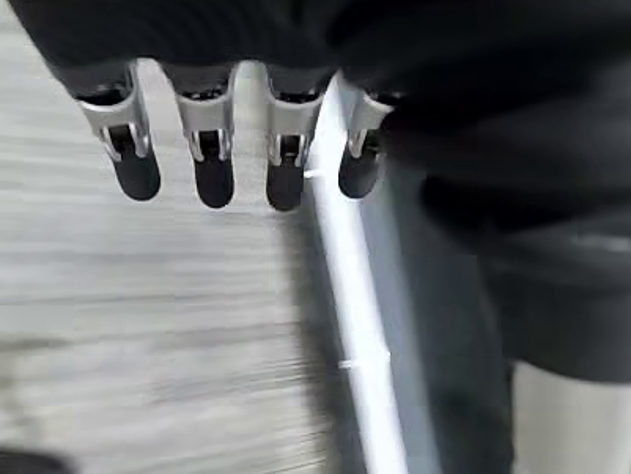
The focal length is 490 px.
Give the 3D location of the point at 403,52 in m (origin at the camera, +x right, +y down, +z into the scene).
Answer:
(0.010, -0.021, 0.062)

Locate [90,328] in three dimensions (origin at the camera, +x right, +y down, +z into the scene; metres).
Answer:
(-0.294, 0.118, 0.615)

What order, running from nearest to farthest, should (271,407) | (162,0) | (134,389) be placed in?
(162,0), (134,389), (271,407)

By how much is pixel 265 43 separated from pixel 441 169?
0.038m

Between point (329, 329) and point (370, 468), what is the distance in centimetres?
21.5

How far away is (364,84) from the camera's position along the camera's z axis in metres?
0.073

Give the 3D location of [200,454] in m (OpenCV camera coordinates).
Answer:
(-0.160, 0.301, 0.642)

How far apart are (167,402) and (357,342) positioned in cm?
27.3

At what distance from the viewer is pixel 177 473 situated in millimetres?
617

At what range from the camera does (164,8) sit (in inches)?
2.97

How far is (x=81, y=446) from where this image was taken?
1.859 feet

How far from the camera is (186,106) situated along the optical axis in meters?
0.146

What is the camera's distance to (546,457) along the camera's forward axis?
5.9 cm

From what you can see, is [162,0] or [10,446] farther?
[10,446]

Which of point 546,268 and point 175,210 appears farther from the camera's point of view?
point 175,210

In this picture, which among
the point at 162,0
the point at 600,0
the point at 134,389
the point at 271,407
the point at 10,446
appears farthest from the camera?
the point at 271,407

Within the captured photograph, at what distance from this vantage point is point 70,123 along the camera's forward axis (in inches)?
26.84

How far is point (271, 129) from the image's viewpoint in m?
0.147

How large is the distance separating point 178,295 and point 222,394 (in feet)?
0.517

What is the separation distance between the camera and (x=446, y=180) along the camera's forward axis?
0.065 m

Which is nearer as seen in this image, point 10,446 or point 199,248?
point 10,446

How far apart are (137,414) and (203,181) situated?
0.528 meters
